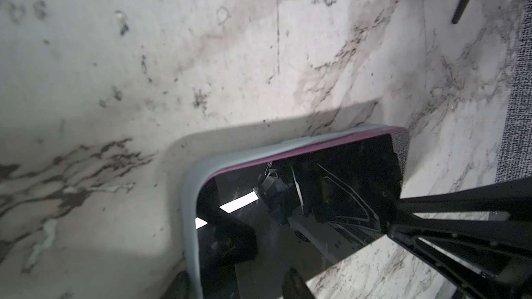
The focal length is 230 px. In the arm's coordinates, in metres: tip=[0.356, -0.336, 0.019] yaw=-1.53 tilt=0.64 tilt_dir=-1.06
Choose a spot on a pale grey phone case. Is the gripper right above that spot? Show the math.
Pale grey phone case: pixel (189, 225)
Where the gripper would land: (226, 277)
Offset right in the image: about -0.014 m
Offset up in the image: about 0.025 m
Image right, in the arm's axes = (cos(yaw), sin(yaw)) = (cos(-1.53), sin(-1.53)) = (0.041, -0.999)
Image up, in the arm's axes = (-sin(yaw), cos(yaw)) = (0.999, 0.041)
Move = offset right * image right + offset up * image up = -0.014 * (0.041, -0.999) + 0.025 * (0.999, 0.041) = (0.024, 0.015) m
New position = tip + move = (0.356, -0.336) + (0.024, 0.015) = (0.380, -0.321) m
Distance to move = sqrt(0.024^2 + 0.015^2) = 0.028 m
Lined up (within 0.02 m)? 0.028 >= 0.02, so no
